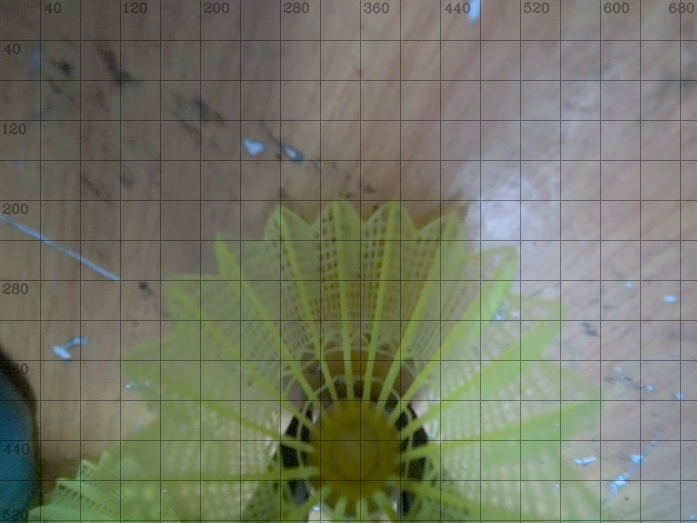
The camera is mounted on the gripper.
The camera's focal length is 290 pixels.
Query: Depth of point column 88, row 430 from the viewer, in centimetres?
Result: I'd estimate 11.2 centimeters.
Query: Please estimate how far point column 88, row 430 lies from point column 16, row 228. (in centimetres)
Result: Roughly 8.2 centimeters.
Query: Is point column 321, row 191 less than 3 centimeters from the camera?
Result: no
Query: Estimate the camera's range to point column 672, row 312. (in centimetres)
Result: It's about 7.0 centimeters away.
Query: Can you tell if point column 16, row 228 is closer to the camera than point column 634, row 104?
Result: no
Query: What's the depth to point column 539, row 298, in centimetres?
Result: About 7.1 centimeters from the camera.
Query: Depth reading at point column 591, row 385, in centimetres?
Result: The camera is 8.2 centimeters from point column 591, row 385.
